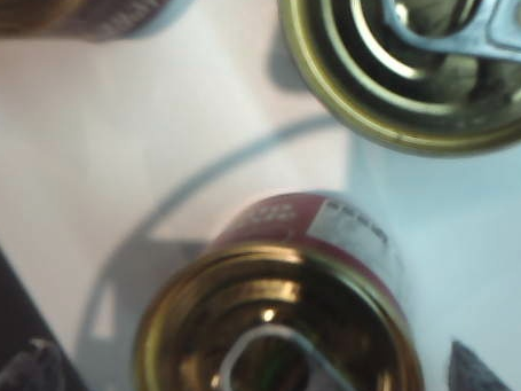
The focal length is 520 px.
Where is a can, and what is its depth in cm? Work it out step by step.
Pixel: (283, 327)
Edge pixels: (149, 309), (401, 309)
Span in pixels = 401 − 149 = 252 px
Real span ≈ 4.7 cm
Depth = focal length × real span / span in pixels = 520 × 4.7 / 252 = 9.7 cm
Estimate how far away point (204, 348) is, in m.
0.099
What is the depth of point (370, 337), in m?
0.095
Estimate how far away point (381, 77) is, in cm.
8.7
